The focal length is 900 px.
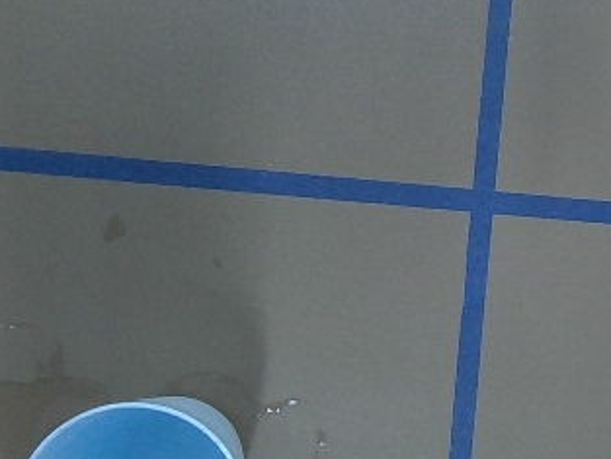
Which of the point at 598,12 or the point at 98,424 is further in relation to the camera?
the point at 598,12

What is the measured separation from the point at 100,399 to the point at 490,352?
0.169 meters

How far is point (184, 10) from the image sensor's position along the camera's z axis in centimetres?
39.9

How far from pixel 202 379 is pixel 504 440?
0.443ft

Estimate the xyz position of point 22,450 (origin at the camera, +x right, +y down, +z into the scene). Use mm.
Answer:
(-119, 94, 398)

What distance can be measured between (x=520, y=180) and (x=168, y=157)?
152 mm

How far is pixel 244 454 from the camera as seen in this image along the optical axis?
0.393 m

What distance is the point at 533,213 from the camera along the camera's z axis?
39.0 centimetres

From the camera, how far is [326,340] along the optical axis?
0.393 meters

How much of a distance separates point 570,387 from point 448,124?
129mm

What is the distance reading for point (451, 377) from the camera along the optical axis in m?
0.390

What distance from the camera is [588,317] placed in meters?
0.388

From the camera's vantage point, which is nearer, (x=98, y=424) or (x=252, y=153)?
(x=98, y=424)

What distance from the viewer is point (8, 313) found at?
39.9 cm

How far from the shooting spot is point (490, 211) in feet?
1.284

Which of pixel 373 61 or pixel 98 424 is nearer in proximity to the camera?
pixel 98 424

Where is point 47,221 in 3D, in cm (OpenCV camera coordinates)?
(-10.7, -0.3, 39.9)

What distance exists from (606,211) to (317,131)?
132 mm

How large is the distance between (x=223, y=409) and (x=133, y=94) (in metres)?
0.139

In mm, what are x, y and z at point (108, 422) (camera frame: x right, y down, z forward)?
(-77, 76, 365)

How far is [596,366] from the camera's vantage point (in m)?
0.388
